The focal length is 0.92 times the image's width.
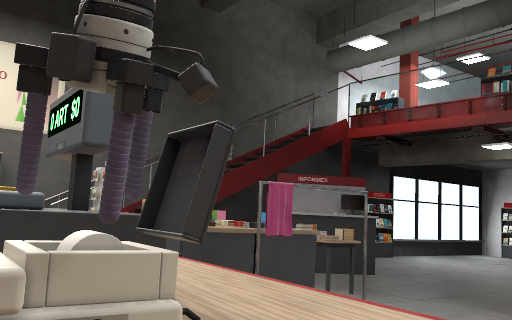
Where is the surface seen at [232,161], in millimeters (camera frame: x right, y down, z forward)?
(-524, 33, 10544)

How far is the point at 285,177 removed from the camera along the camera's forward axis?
9266 millimetres

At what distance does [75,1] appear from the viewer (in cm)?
888.8

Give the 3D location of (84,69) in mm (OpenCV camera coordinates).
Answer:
(-138, -73, 381)

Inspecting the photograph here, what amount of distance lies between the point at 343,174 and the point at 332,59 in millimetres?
2592

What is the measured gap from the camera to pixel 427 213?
14532mm

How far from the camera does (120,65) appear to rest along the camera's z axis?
0.367 meters

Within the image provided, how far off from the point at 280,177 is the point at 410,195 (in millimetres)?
6431

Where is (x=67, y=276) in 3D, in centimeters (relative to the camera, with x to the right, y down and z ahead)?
(-15.9, 9.9, 40.0)

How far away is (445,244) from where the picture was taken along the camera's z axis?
14988 millimetres

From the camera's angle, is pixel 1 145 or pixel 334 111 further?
pixel 334 111

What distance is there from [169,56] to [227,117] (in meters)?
1.838

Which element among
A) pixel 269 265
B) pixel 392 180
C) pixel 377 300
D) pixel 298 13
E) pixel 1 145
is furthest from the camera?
pixel 392 180

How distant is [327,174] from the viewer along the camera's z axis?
12.279 meters

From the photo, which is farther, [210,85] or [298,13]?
[298,13]

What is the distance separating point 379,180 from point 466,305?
7562 millimetres

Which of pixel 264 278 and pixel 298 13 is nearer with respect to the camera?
pixel 264 278

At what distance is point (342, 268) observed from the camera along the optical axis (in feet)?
28.540

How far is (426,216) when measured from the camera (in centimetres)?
1449.5

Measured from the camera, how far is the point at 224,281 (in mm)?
861

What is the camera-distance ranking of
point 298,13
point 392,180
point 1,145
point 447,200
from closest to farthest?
point 1,145 → point 298,13 → point 392,180 → point 447,200

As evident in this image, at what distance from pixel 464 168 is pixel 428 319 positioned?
16689 millimetres

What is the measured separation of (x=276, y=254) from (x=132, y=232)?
11.080 feet
